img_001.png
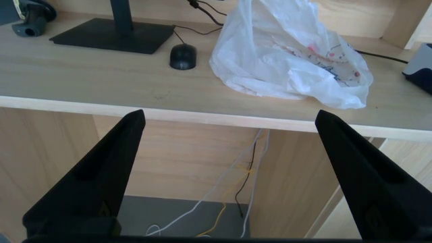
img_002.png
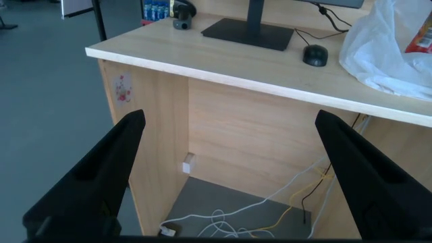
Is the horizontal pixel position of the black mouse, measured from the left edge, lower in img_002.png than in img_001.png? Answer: no
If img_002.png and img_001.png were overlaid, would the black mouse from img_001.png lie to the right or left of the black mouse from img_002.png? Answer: left
